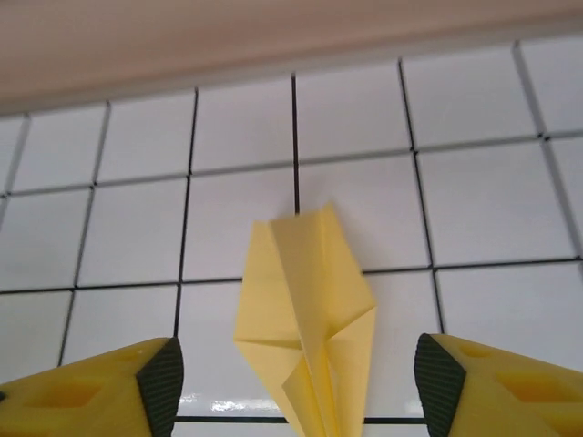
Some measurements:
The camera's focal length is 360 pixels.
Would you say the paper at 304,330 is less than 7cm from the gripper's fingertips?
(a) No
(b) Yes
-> (a)
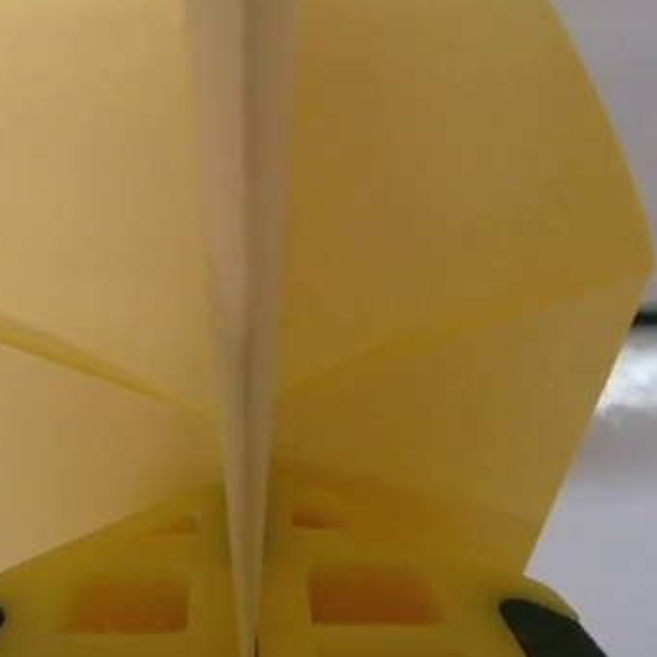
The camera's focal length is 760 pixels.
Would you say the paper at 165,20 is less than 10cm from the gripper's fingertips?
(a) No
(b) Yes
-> (b)
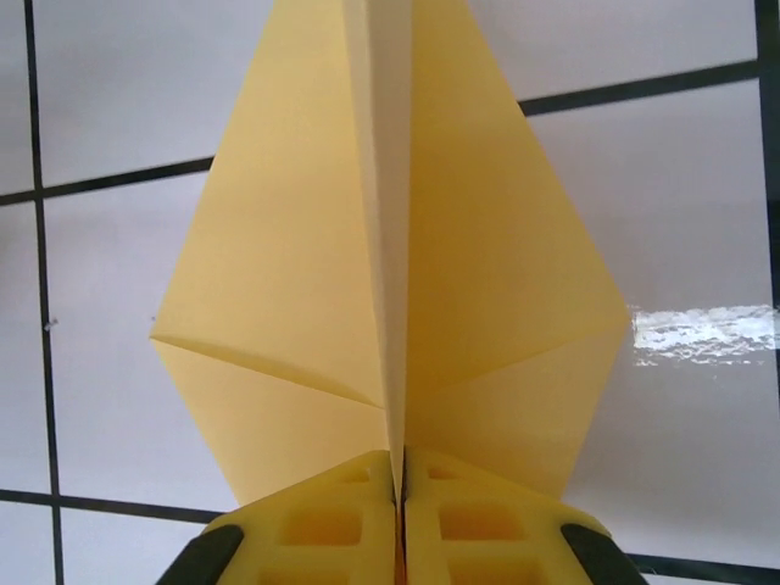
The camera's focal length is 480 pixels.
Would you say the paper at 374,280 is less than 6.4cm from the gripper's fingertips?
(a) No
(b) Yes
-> (b)
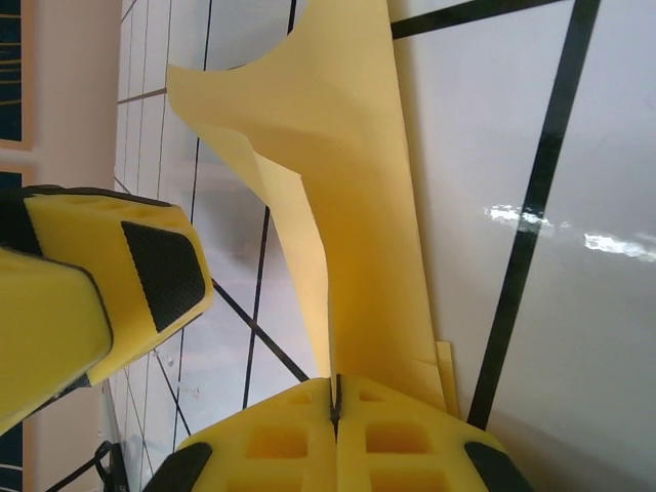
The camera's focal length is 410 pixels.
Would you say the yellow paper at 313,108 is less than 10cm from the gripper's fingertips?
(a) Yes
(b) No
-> (a)
